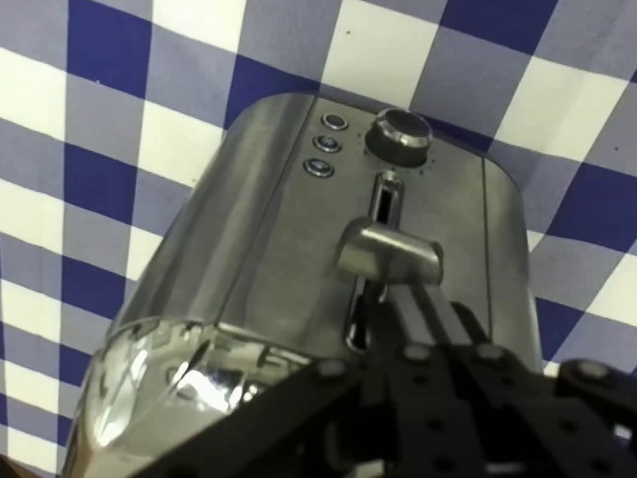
pixel 245,293 distance to camera ... 0.178 m
knob pixel ... 402,133
metal lever in frame ... YES
direct distance pixel 84,203–pixel 236,401 ... 0.245 m
